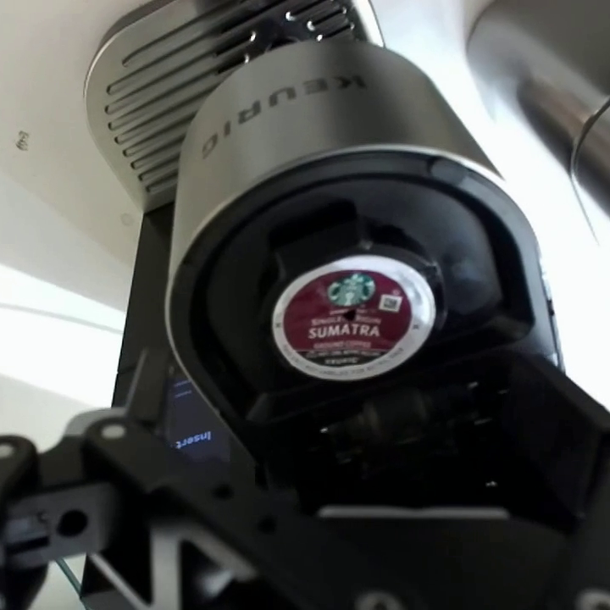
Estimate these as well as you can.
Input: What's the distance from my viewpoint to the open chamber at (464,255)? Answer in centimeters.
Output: 19.4 centimeters
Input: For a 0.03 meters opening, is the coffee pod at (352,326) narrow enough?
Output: nope
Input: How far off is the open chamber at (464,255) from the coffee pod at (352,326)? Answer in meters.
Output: 0.041 meters
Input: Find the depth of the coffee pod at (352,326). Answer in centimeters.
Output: 20.0 centimeters
